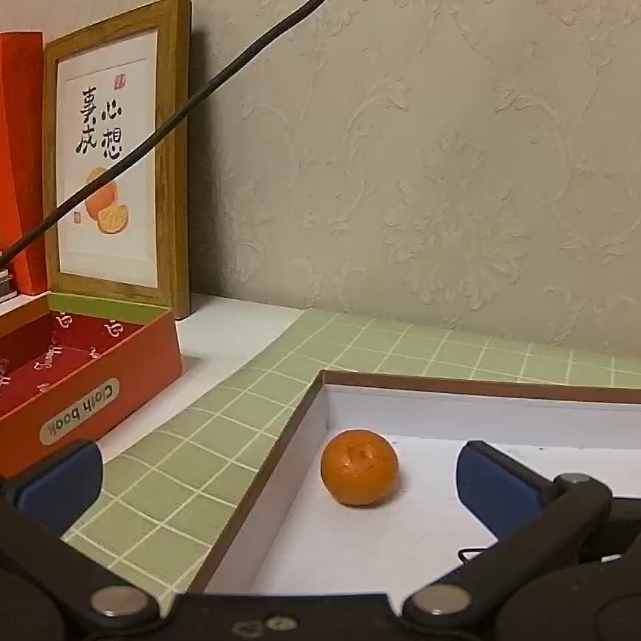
**Question:** How wide is the orange, for grasping purposes? A rough figure will do.
**Answer:** 4 centimeters

**Question:** From this vantage point, how far off is the orange? A rough figure will do.
**Answer:** 29 centimeters

**Question:** How far away does the white tray sit from the point where this was shot? A rough figure will do.
**Answer:** 32 centimeters

**Question:** how far the orange located at (360, 468) from the white tray located at (531, 394)
A rough figure will do.
**Answer:** 12 centimeters

